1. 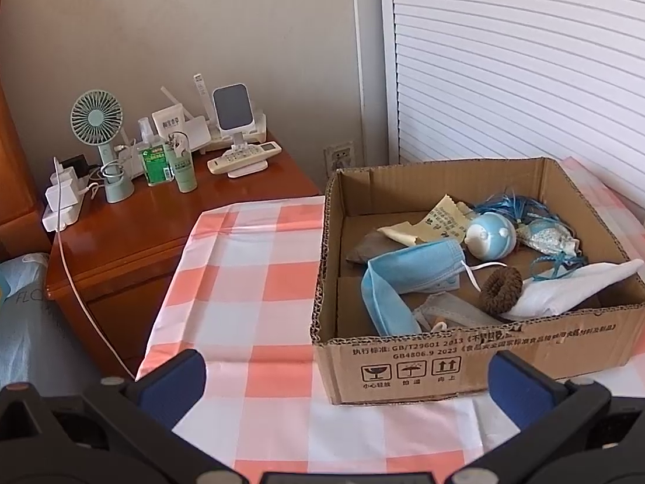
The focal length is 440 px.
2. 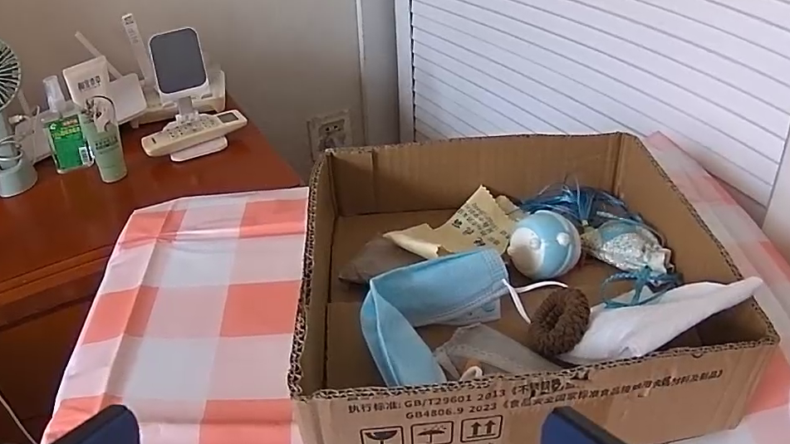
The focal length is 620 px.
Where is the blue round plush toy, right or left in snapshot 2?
right

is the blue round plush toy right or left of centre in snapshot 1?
right

